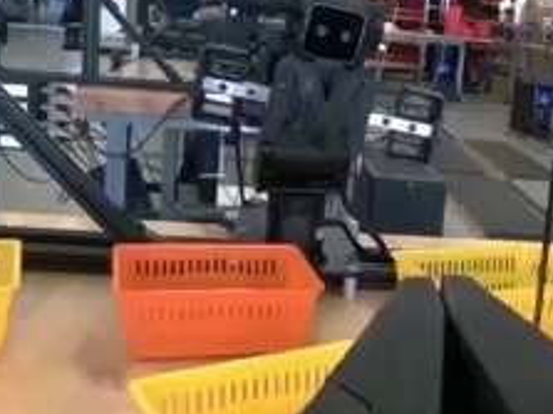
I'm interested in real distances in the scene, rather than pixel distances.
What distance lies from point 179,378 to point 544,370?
413 mm

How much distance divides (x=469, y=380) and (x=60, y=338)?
591 millimetres

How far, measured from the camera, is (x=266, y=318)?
2.028ft

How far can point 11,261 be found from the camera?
2.203ft

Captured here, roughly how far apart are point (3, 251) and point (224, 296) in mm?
198

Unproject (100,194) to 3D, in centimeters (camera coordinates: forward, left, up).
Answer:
(78.6, 16.5, 1.2)

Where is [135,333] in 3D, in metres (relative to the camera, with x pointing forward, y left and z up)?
(0.604, 0.101, -0.093)

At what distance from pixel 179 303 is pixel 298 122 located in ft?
0.573

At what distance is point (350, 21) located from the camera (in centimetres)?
61.4

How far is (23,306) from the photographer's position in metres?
0.701

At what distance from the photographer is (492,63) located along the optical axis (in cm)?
505.8

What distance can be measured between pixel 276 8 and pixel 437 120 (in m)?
0.163

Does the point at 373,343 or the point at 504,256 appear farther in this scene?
the point at 504,256

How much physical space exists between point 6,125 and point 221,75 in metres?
0.230

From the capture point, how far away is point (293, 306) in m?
0.620

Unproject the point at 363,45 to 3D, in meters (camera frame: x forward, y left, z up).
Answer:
(0.616, -0.069, 0.125)

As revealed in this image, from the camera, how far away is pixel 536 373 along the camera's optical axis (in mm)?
74

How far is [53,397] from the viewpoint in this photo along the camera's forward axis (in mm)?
545

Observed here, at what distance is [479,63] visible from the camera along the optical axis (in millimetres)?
5085
